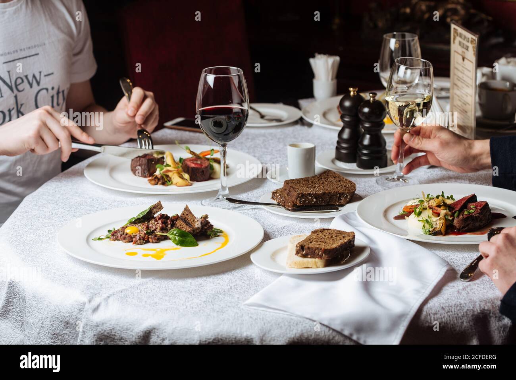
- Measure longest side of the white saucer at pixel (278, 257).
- About 0.16 m.
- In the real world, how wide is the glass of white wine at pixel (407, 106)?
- It measures about 0.07 m.
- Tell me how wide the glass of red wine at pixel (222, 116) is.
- Maybe 0.08 m.
